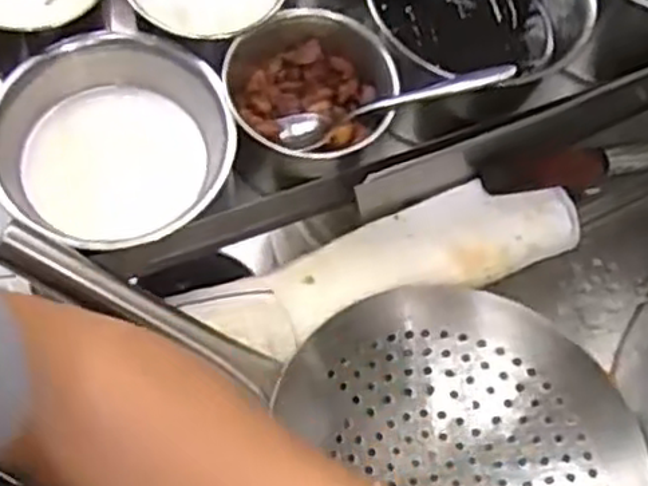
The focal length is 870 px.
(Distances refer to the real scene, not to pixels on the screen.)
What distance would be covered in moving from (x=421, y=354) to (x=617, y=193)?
0.752ft

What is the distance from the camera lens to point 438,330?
2.077 ft

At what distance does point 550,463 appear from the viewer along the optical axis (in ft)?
2.029

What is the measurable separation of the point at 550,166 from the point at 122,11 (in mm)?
342

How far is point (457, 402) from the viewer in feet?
2.101

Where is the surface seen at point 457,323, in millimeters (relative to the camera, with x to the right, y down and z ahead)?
(89, 56, 631)

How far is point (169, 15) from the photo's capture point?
615 mm

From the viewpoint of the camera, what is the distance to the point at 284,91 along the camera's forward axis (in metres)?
0.652

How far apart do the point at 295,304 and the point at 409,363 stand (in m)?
0.094

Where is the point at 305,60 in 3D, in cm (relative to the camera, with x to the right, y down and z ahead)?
(-1.6, -13.4, 64.7)

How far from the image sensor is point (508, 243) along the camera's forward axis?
666 mm

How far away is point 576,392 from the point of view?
2.049 ft

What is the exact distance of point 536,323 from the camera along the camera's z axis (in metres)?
0.623

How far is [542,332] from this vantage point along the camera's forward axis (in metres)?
0.624

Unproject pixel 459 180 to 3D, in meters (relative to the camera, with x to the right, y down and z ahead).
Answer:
(0.094, -0.046, 0.660)
